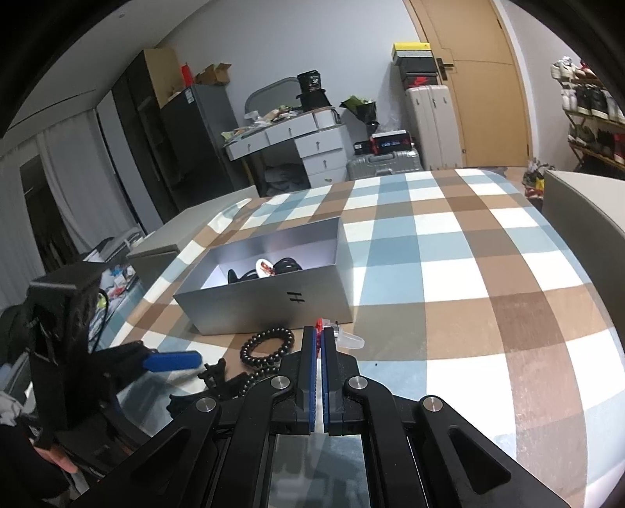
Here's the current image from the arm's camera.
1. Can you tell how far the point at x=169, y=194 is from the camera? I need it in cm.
223.3 cm
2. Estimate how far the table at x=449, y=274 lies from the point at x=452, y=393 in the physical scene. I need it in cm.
13.0 cm
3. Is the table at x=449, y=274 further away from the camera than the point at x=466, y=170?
Nope
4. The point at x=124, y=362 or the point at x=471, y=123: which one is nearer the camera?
The point at x=124, y=362
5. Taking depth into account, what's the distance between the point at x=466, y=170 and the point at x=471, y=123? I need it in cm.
172.4 cm
